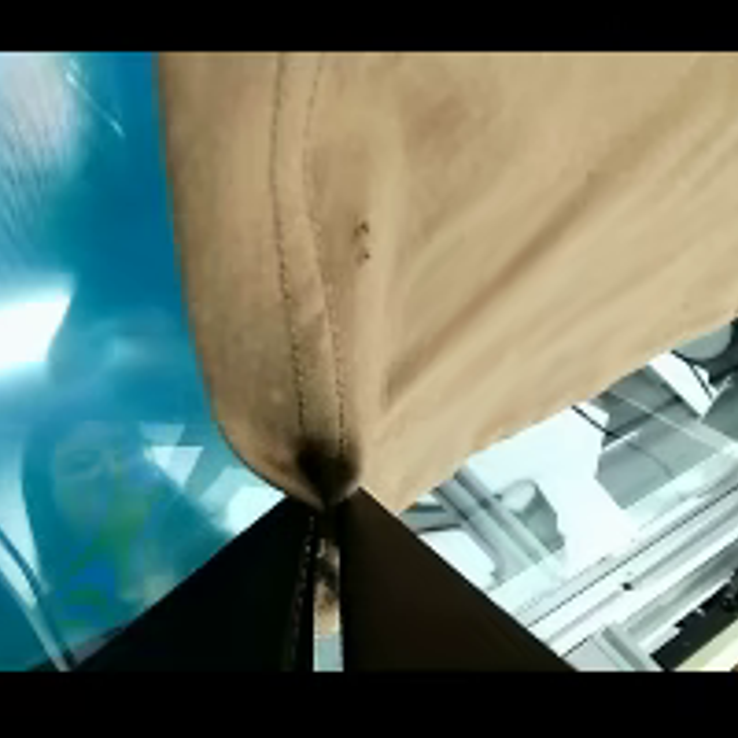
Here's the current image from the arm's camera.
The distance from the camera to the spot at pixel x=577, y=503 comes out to 0.411 m.
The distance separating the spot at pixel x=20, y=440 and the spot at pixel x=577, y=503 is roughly 0.279 m.
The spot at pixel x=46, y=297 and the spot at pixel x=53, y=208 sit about 0.021 m from each other.
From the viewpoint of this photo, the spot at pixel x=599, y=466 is 0.407 m away.
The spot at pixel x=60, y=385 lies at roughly 0.193 m from the camera.
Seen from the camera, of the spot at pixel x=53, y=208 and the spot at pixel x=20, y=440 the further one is the spot at pixel x=20, y=440.
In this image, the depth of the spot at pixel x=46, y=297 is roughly 0.174 m.
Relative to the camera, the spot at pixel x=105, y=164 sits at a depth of 0.162 m.
